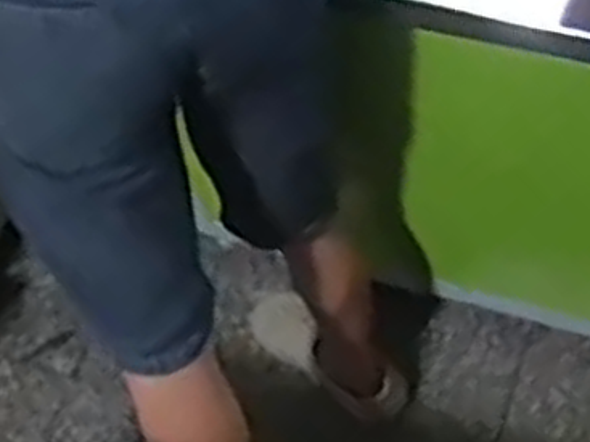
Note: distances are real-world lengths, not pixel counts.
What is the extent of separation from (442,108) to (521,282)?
337 mm

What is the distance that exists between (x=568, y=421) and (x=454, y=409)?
166 millimetres

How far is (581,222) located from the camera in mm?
1222

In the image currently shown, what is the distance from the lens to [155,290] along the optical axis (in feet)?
3.561

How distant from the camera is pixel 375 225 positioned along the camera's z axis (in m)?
1.463

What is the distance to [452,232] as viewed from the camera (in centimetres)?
135.6

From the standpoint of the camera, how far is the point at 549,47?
0.972m

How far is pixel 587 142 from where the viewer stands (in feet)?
3.589

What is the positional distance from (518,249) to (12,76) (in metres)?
0.657

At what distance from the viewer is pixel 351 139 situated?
1.236 meters

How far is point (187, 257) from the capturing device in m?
1.102

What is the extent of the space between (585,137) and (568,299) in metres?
0.362

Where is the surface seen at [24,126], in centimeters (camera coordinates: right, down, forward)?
(-20.0, -7.3, 91.9)

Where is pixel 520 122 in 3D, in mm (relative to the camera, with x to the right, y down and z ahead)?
(222, -97, 1109)

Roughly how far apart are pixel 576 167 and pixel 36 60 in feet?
1.798

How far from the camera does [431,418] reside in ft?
4.748

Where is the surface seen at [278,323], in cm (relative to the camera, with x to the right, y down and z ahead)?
(-1.8, 14.3, 163.1)
